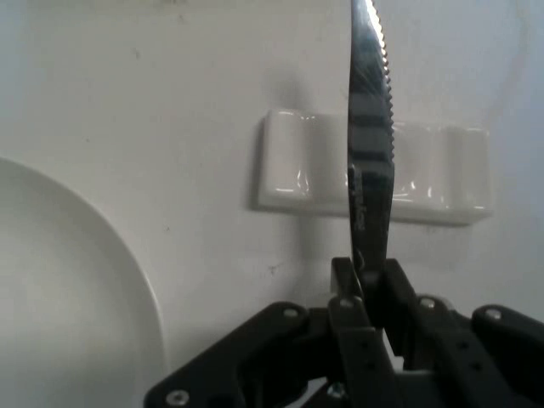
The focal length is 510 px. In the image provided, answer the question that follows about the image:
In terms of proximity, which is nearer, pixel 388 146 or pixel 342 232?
pixel 388 146

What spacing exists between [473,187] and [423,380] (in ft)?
0.432

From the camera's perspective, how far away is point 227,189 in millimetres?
228

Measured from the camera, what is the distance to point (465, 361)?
10.5 cm

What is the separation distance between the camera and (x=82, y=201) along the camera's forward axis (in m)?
0.201

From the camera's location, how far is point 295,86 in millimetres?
238

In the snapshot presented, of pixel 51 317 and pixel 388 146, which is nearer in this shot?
pixel 388 146

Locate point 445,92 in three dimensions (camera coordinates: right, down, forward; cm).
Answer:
(8.1, -5.2, 24.2)

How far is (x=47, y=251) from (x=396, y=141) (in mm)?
152

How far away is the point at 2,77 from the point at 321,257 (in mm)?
161

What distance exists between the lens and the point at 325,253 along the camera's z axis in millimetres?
227

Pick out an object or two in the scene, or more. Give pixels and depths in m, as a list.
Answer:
- serrated steel table knife (370, 153): 0.169 m

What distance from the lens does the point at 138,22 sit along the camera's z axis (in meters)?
0.237

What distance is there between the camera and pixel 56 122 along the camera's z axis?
0.227 m

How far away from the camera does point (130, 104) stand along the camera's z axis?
230 millimetres

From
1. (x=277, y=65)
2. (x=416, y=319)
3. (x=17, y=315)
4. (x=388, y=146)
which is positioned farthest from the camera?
(x=277, y=65)

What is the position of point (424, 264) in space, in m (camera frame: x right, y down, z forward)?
(0.067, 0.027, 0.229)

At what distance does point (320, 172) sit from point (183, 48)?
8.6cm
